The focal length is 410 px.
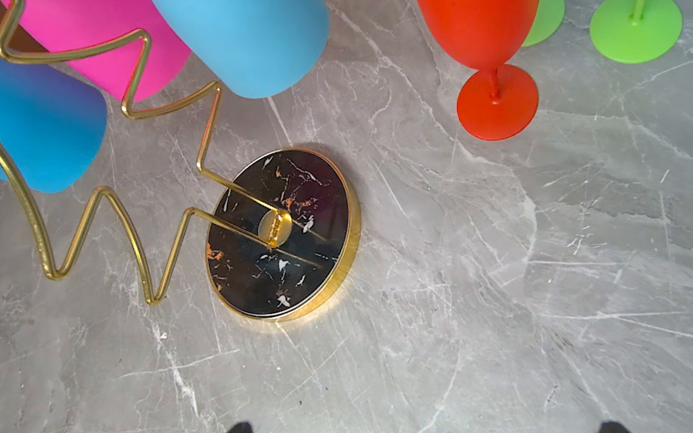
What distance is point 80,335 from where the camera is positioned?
0.498 meters

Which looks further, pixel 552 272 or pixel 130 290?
pixel 130 290

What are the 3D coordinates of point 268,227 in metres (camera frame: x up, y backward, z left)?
(-0.009, -0.403, 0.068)

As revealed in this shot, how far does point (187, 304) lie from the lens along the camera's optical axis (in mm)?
447

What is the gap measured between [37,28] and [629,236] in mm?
414

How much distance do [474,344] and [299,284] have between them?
157 mm

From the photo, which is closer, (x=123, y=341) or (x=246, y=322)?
(x=246, y=322)

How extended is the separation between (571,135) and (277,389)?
32.6cm

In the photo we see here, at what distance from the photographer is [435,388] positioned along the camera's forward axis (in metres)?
0.311

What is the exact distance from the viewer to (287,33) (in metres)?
0.249

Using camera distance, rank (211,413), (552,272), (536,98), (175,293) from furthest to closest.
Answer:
(175,293) → (211,413) → (536,98) → (552,272)

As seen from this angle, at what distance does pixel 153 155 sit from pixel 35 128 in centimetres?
24.1

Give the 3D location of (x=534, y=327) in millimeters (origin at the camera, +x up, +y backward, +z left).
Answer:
(-79, -290, -143)

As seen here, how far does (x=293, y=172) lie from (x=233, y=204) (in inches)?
2.72

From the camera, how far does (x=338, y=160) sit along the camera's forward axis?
1.366 feet

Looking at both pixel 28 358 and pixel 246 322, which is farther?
pixel 28 358

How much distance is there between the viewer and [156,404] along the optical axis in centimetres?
42.5

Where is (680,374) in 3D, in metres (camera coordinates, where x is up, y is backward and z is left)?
(-0.101, -0.238, -0.225)

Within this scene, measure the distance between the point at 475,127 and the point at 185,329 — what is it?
1.093 feet

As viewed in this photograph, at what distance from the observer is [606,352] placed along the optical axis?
0.862ft

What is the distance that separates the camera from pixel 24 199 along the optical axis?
0.757 feet

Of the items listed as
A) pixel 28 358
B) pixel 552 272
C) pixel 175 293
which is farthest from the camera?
pixel 28 358

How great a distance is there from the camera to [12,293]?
1.871 feet
